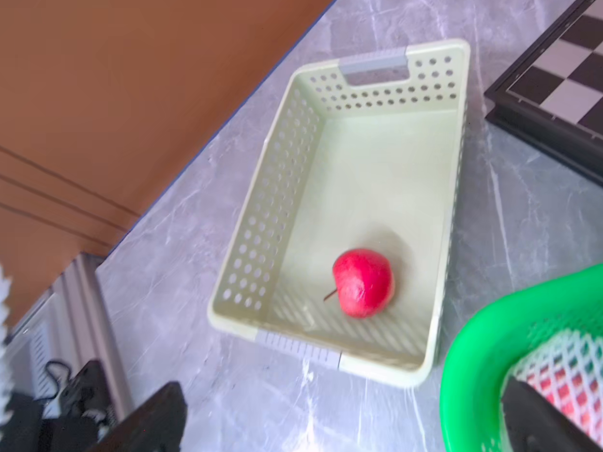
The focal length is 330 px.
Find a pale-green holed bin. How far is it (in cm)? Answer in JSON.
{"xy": [357, 171], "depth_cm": 40.2}
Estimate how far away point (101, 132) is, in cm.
51.2
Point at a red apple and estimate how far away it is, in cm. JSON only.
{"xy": [363, 276], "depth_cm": 28.2}
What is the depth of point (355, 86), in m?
0.393
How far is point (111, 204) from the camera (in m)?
0.576
